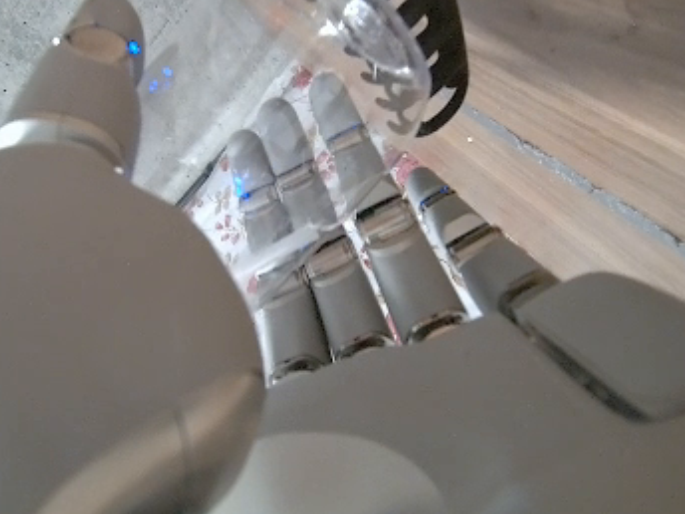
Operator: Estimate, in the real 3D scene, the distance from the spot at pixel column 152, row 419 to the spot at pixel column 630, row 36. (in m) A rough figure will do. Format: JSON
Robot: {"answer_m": 0.15}
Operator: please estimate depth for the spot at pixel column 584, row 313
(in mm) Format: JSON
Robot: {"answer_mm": 72}
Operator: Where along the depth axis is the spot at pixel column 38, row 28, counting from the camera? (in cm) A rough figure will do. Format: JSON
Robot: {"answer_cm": 61}
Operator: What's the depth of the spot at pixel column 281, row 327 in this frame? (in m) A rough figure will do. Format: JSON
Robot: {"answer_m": 0.12}
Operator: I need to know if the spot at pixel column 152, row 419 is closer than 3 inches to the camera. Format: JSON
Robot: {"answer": true}
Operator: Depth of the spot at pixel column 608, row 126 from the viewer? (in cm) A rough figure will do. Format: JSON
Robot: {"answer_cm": 18}
